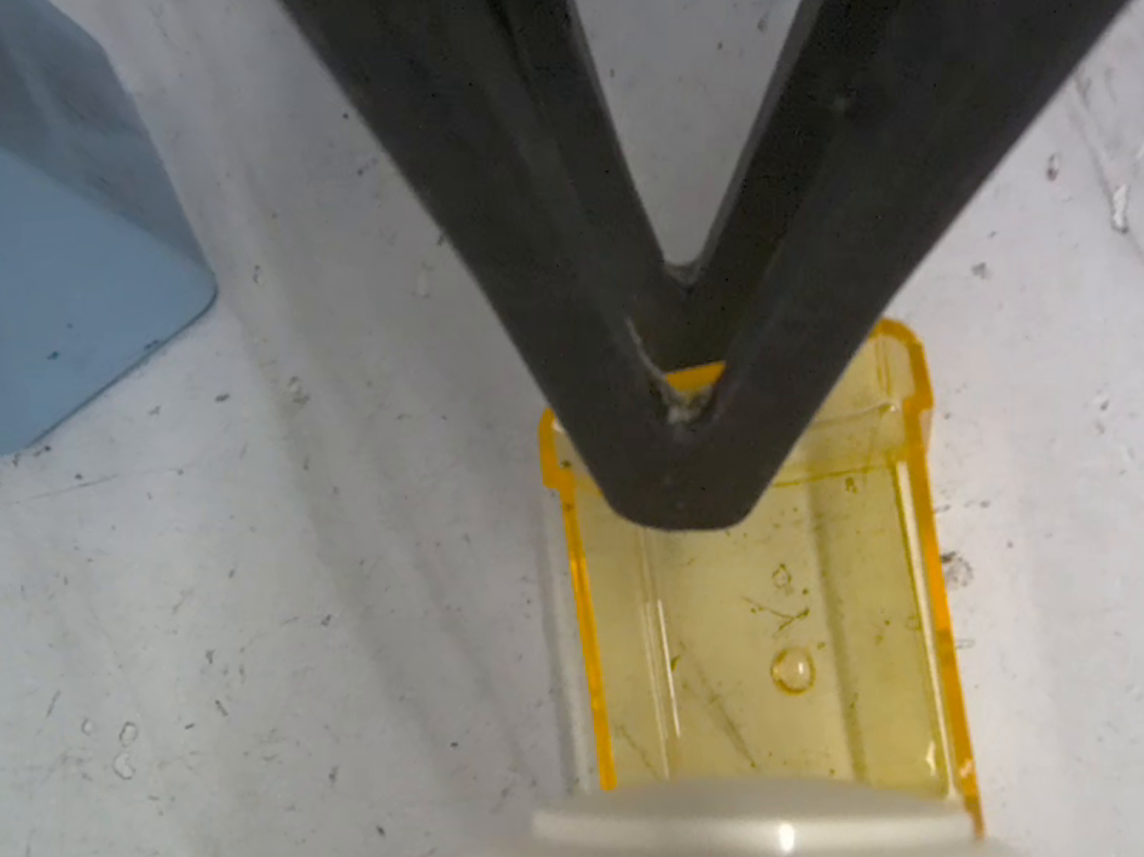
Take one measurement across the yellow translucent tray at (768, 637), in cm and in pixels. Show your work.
Actual size ≈ 5.4 cm
Opposite edges: (575, 613), (939, 571)
Size in the image = √((939 - 575)² + (613 - 571)²) = 366 px
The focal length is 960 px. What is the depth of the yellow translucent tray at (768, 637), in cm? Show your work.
Depth = focal length · actual size / size in the image = 960 · 5.4 / 366 = 14.2 cm
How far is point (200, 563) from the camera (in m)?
0.158
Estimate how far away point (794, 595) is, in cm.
14.0
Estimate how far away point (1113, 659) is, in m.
0.132
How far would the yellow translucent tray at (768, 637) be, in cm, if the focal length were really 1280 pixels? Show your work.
Depth = focal length · actual size / size in the image = 1280 · 5.4 / 366 = 18.9 cm
